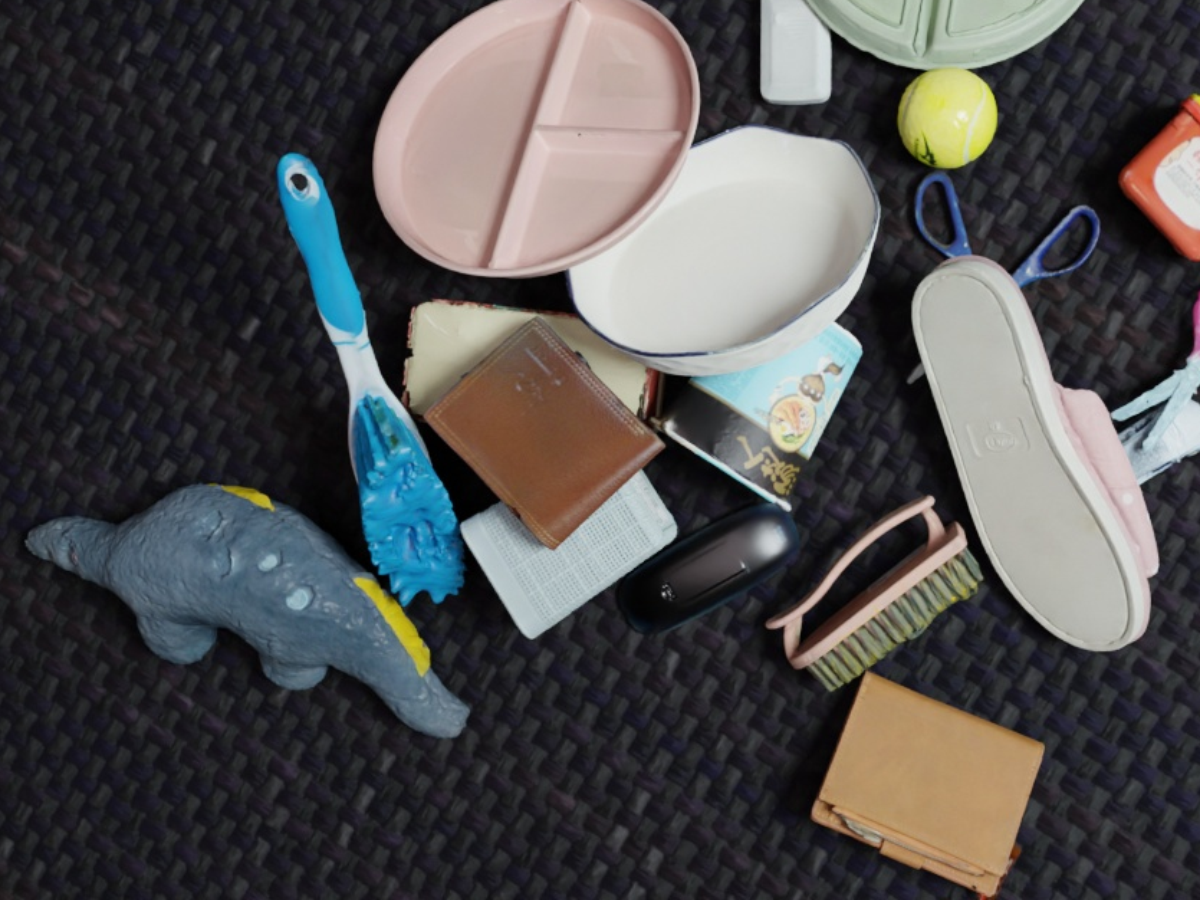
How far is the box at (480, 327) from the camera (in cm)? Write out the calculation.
Opposite edges: (403, 368), (660, 375)
True size across the view ≈ 17.4 cm
Size in the image = √((660 - 403)² + (375 - 368)²) = 257 px
Focal length ≈ 1320 px
Depth = focal length × true size / size in the image = 1320 × 17.4 / 257 = 89.4 cm
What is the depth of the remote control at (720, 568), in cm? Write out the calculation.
Opposite edges: (624, 614), (794, 521)
True size across the view ≈ 13.4 cm
Size in the image = √((794 - 624)² + (614 - 521)²) = 194 px
Depth = focal length × true size / size in the image = 1320 × 13.4 / 194 = 91.2 cm
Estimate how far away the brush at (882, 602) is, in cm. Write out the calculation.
Opposite edges: (787, 660), (963, 530)
True size across the view ≈ 14.6 cm
Size in the image = √((963 - 787)² + (660 - 530)²) = 219 px
Depth = focal length × true size / size in the image = 1320 × 14.6 / 219 = 88.0 cm
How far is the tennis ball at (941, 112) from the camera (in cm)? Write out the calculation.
Opposite edges: (947, 67), (947, 169)
True size across the view ≈ 6.7 cm
Size in the image = 169 - 67 = 102 px
Depth = focal length × true size / size in the image = 1320 × 6.7 / 102 = 86.7 cm
